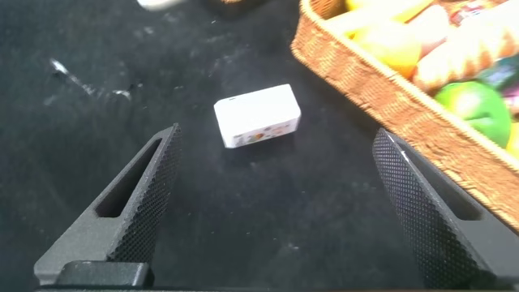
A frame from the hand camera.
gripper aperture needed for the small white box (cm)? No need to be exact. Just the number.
5
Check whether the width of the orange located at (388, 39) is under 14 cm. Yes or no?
yes
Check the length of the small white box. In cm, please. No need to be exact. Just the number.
8
